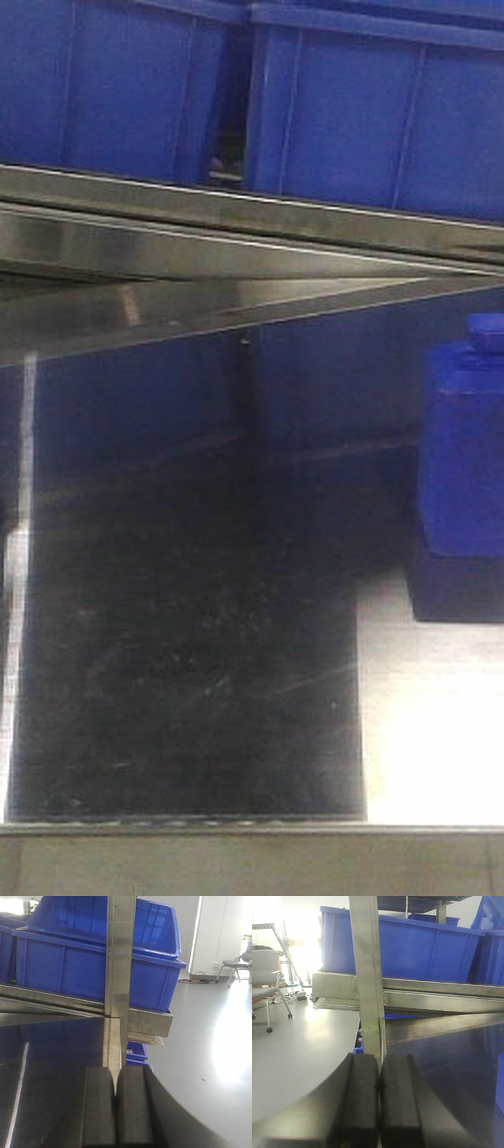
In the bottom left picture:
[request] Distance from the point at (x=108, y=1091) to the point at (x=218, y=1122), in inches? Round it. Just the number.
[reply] 64
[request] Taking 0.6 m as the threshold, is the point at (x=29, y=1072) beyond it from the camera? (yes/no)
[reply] No
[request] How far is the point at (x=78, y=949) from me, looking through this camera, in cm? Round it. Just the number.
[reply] 70
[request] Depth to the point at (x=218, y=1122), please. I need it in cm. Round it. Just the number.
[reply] 152
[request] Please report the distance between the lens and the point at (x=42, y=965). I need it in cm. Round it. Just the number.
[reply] 71
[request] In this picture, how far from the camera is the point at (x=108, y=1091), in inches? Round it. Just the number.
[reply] 4
